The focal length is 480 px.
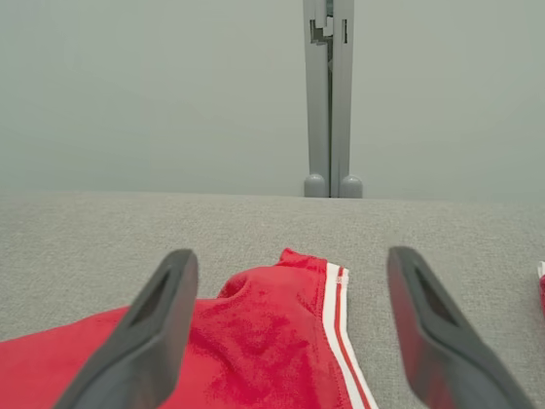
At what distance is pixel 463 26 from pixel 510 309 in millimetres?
517

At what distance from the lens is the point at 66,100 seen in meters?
0.91

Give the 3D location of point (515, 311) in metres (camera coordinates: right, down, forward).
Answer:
(0.174, 0.077, 0.339)

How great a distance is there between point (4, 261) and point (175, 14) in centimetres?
51.9

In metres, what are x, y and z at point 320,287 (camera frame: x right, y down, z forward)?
(0.033, 0.058, 0.329)

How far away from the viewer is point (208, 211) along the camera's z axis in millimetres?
503

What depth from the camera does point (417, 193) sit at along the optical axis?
84.2 centimetres

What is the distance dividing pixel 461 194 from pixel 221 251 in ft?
1.84

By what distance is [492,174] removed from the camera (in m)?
0.81

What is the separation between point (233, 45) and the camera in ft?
2.64

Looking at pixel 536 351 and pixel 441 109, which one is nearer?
pixel 536 351

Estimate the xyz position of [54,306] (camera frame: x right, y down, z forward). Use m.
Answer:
(-0.171, 0.080, 0.373)

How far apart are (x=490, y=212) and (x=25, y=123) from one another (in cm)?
86.3

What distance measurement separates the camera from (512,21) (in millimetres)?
698

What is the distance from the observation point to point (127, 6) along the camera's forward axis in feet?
2.64

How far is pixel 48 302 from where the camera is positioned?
0.38 metres

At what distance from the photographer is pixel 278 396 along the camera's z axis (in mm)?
260

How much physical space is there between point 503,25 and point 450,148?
0.20 meters

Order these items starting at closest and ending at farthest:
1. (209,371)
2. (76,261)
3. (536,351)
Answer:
1. (209,371)
2. (536,351)
3. (76,261)

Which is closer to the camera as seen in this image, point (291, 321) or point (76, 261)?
point (291, 321)

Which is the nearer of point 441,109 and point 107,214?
point 107,214

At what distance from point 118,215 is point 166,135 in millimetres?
418

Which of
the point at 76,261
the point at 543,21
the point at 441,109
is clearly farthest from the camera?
the point at 441,109
